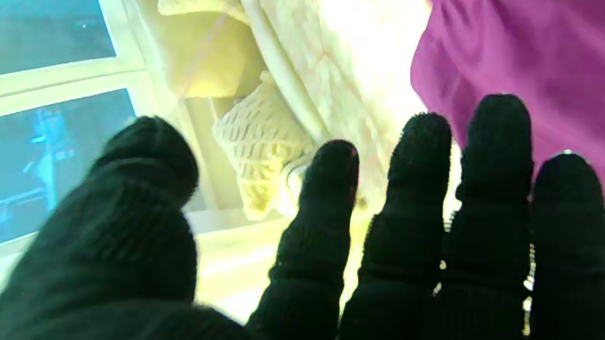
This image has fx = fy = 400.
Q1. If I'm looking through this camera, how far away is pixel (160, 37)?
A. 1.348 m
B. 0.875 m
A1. B

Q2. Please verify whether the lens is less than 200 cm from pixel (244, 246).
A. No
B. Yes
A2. B

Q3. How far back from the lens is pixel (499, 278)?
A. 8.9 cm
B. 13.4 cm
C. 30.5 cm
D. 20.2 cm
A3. A

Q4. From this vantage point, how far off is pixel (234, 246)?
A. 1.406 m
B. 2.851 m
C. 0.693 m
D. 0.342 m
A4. C

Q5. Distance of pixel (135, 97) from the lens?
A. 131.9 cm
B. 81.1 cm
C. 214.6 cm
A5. B

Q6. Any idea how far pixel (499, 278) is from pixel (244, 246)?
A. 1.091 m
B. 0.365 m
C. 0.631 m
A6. C

